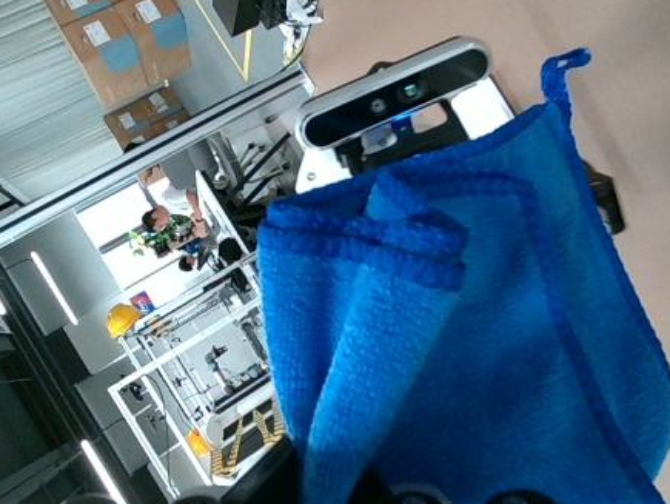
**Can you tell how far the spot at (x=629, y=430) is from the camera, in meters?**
0.181

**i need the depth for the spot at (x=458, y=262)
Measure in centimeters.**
11.8

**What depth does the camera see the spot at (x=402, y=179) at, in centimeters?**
15.6

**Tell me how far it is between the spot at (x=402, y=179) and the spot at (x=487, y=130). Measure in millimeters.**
665

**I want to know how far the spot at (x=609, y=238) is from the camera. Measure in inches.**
7.4

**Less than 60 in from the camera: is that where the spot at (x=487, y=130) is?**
Yes.

